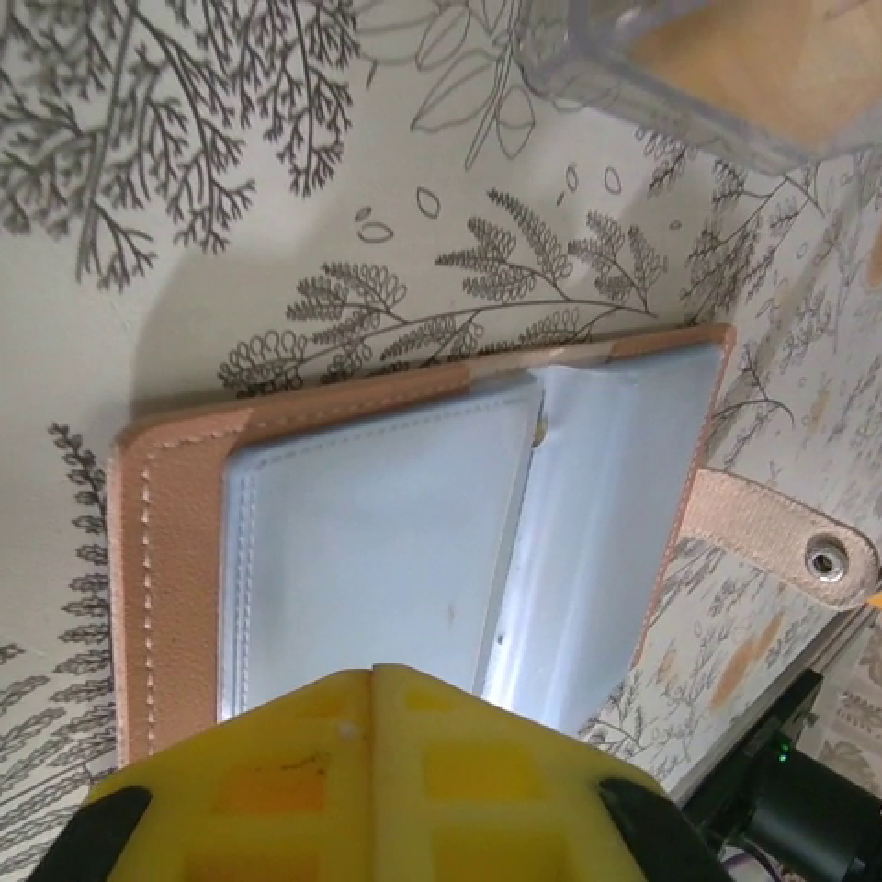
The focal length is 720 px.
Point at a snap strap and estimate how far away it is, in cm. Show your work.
Pixel: (774, 526)
Edges: (765, 569), (796, 503)
Size in pixels = √((796 − 765)² + (569 − 503)²) = 73 px
Actual size ≈ 2.0 cm
Depth = focal length × actual size / size in pixels = 720 × 2.0 / 73 = 19.7 cm
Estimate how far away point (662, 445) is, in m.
0.16
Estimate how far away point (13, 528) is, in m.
0.08
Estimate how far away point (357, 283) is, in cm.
9.7
